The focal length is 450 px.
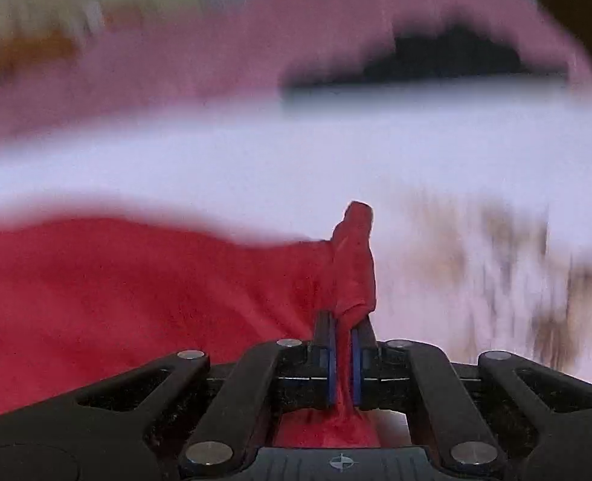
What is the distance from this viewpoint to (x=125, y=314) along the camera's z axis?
0.184 meters

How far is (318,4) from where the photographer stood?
1.275 meters

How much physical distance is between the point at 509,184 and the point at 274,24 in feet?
3.755

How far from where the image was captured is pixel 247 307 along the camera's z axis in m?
0.175

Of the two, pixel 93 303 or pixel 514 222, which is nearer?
pixel 93 303

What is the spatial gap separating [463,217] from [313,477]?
0.210m

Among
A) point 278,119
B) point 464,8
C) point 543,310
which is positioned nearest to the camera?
point 543,310

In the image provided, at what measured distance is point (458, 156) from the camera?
0.274 m

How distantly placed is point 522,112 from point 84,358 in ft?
1.057

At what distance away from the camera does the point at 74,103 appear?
1.159 m

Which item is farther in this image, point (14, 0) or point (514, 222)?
point (14, 0)

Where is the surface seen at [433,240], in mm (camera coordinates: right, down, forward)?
(73, 1, 232)

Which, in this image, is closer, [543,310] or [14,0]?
[543,310]

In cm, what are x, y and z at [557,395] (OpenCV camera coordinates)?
(4.8, 3.0, 7.1)

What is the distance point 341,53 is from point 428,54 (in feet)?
0.978

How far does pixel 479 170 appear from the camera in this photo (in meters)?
0.262

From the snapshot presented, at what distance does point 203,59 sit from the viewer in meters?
1.132

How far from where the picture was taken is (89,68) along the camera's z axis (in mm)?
1329

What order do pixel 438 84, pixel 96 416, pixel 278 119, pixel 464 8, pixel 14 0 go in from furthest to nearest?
1. pixel 14 0
2. pixel 464 8
3. pixel 438 84
4. pixel 278 119
5. pixel 96 416

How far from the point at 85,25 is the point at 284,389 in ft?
6.286

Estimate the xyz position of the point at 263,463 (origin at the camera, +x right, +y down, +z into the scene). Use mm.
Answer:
(-5, 31, 58)

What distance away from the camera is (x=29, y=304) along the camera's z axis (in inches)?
7.70

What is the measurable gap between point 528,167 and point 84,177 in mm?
315
